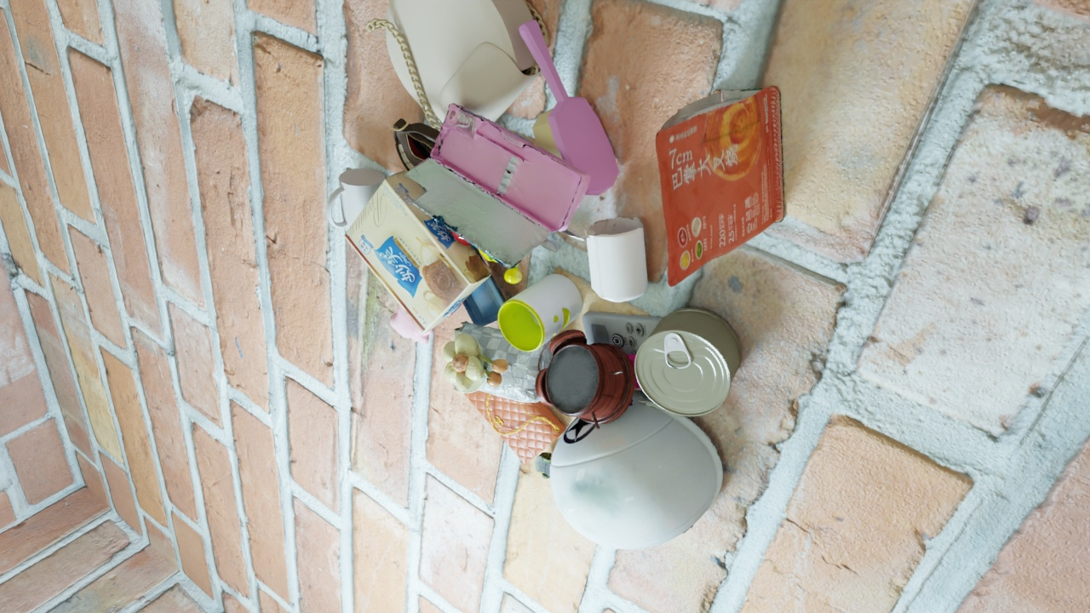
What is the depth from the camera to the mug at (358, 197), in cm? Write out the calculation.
Edges: (370, 168), (330, 223)
True size across the line of sight ~ 11.4 cm
Size in the image = sqrt((370 - 330)**2 + (223 - 168)**2) = 68 px
Focal length ~ 780 px
Distance = focal length * true size / size in the image = 780 * 11.4 / 68 = 130.8 cm
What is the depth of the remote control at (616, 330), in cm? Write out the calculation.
Edges: (582, 317), (657, 324)
True size across the line of sight ~ 11.0 cm
Size in the image = sqrt((657 - 582)**2 + (324 - 317)**2) = 75 px
Distance = focal length * true size / size in the image = 780 * 11.0 / 75 = 114.4 cm
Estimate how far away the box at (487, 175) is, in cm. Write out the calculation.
Edges: (435, 139), (568, 225)
True size across the line of sight ~ 20.2 cm
Size in the image = sqrt((568 - 435)**2 + (225 - 139)**2) = 158 px
Distance = focal length * true size / size in the image = 780 * 20.2 / 158 = 99.7 cm
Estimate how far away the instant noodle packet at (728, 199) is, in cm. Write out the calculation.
Edges: (777, 87), (670, 286)
True size across the line of sight ~ 24.3 cm
Size in the image = sqrt((777 - 670)**2 + (286 - 87)**2) = 226 px
Distance = focal length * true size / size in the image = 780 * 24.3 / 226 = 83.9 cm
